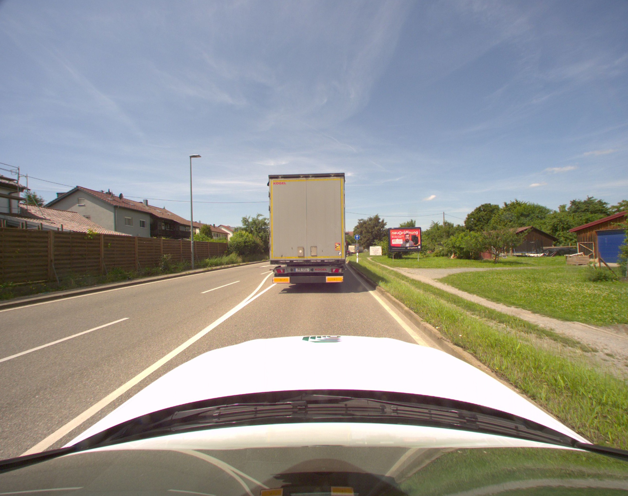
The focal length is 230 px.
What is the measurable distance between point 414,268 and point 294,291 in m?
16.2

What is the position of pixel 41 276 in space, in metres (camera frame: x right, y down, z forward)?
(-9.63, 1.02, 8.17)

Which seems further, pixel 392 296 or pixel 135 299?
pixel 135 299

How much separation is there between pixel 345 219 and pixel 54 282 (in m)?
10.5

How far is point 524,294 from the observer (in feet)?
27.7

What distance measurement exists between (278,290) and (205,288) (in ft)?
10.3

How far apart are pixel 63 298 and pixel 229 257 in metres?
14.1

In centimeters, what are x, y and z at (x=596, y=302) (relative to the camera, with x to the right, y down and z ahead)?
(825, 164, 697)

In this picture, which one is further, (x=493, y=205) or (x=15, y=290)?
(x=493, y=205)

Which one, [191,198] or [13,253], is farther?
[191,198]

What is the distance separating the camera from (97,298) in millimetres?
7496

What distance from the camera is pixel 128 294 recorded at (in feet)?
26.1

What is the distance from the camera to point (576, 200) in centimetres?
5003

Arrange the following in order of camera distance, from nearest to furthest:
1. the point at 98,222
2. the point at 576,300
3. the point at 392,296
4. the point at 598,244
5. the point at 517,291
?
the point at 392,296, the point at 576,300, the point at 517,291, the point at 598,244, the point at 98,222

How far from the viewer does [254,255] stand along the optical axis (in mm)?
27841

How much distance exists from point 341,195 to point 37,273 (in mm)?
10693

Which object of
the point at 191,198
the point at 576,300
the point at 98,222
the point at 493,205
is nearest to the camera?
the point at 576,300

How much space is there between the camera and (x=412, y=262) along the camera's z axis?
25.5 metres

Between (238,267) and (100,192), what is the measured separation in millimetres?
35746

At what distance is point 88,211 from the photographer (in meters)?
31.2

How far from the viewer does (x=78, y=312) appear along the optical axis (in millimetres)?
5789

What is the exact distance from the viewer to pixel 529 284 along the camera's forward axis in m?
10.00

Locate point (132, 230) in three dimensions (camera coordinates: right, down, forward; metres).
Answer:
(-27.28, -2.30, 34.44)
